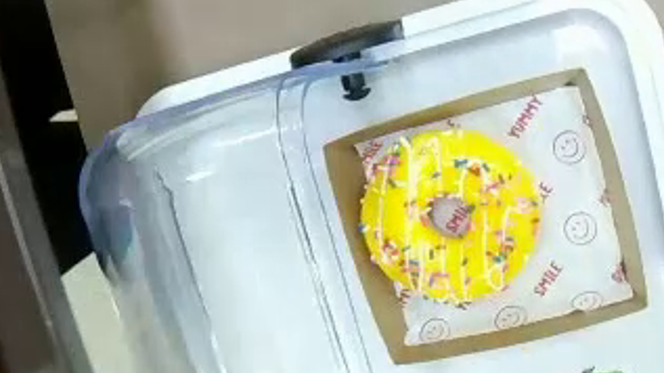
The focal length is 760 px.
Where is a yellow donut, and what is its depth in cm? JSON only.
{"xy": [449, 179], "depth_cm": 38.2}
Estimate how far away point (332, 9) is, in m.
0.42
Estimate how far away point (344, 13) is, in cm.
41.6
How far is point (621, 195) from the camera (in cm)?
38.0
